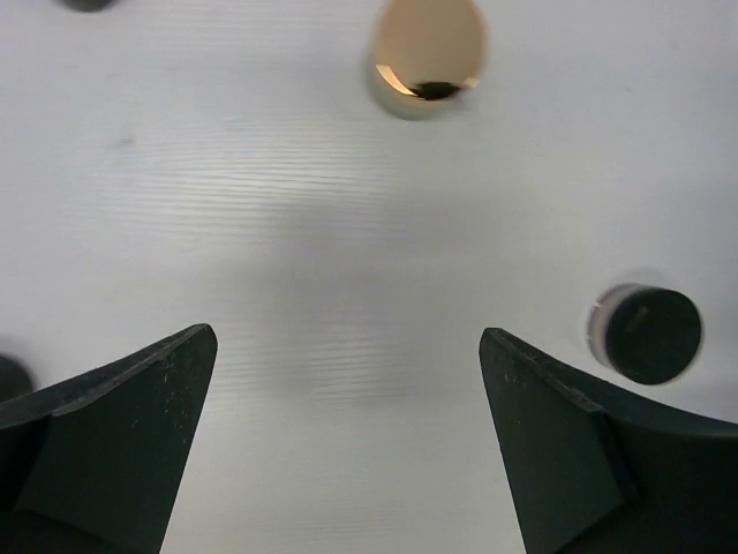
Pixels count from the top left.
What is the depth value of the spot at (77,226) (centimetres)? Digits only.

25.1

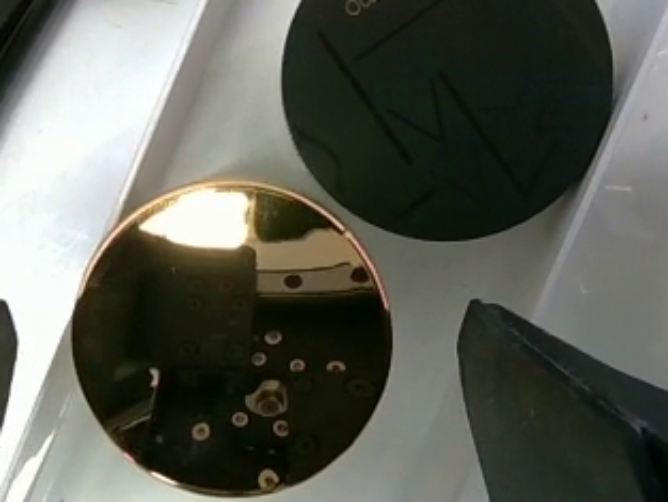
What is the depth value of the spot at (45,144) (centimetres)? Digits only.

18.2

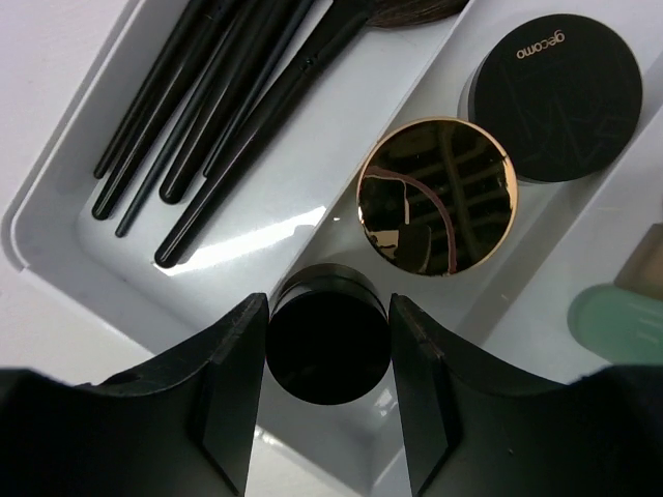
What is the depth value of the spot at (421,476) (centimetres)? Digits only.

9.4

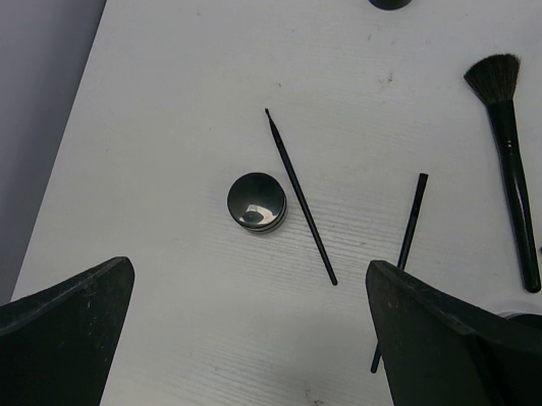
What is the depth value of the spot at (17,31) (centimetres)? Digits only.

35.4

